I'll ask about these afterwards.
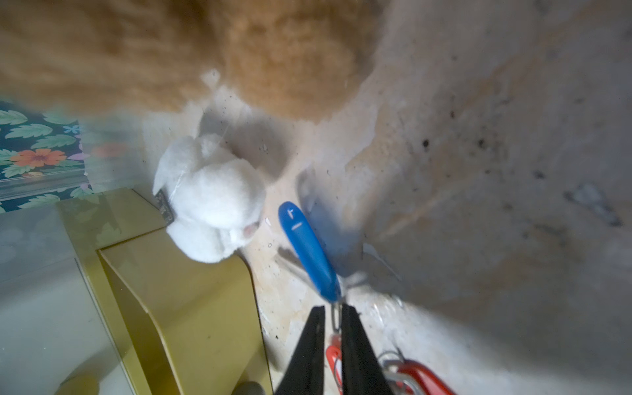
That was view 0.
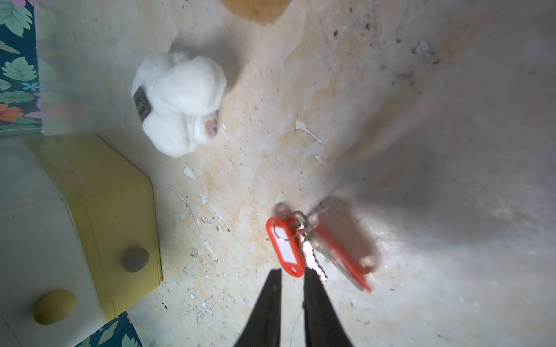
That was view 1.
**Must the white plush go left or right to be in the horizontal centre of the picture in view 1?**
Right

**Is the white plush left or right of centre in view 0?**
Left

